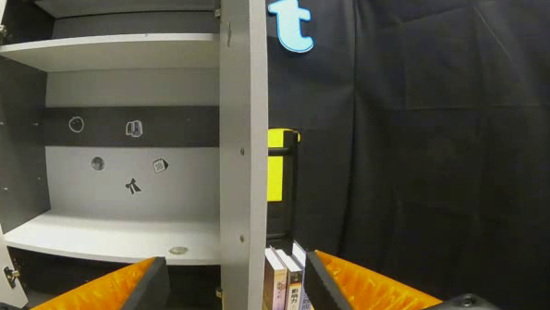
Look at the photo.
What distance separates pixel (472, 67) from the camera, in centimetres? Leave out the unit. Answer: 77.5
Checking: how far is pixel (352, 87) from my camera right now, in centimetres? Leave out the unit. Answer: 119.5
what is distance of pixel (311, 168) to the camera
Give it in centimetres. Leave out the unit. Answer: 115.9
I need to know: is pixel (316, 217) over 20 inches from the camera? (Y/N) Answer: Y
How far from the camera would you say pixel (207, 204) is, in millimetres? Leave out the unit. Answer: 801
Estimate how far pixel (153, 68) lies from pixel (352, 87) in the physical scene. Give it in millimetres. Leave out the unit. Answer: 814
